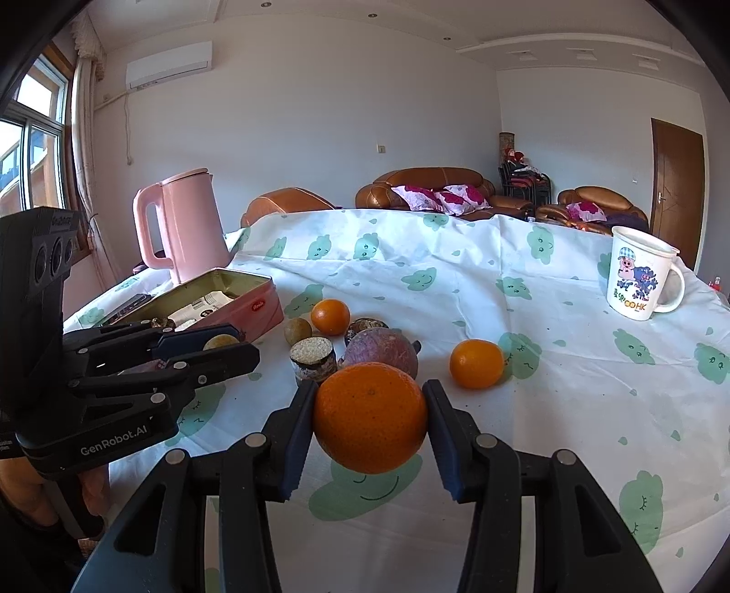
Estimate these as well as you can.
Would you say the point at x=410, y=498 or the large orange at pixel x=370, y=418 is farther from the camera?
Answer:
point at x=410, y=498
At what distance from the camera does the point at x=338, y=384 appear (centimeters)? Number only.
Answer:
10.4
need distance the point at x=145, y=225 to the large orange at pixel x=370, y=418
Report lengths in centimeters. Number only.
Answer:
53.0
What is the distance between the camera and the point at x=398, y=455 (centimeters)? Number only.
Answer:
9.0
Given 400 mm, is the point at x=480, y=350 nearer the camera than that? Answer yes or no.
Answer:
Yes.
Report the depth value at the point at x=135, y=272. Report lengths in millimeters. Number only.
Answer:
1421
